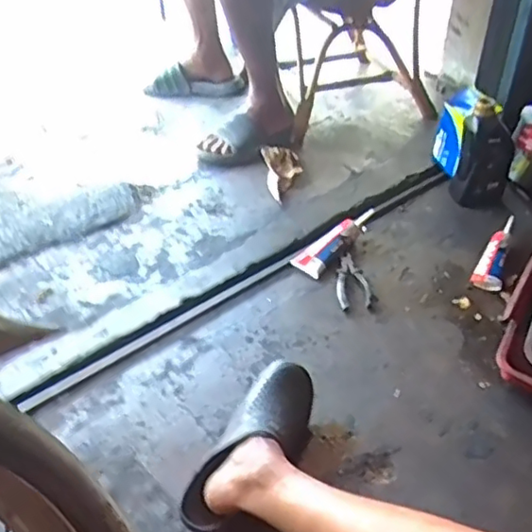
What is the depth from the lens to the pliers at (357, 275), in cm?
113.0
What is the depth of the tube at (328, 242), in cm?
120.1
